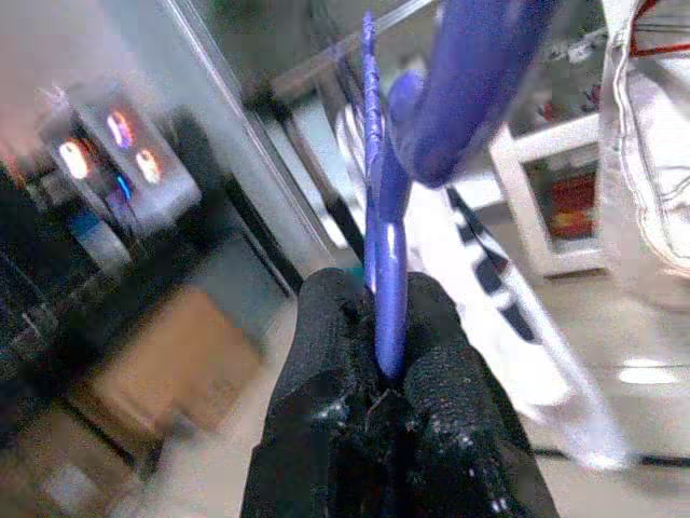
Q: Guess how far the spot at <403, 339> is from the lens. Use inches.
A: 3
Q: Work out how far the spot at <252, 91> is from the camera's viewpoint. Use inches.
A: 22
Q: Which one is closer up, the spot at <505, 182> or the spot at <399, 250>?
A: spot at <399, 250>
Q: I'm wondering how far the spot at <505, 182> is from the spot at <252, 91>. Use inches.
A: 32
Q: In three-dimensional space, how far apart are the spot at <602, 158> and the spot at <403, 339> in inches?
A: 23
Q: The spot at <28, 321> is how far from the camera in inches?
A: 44
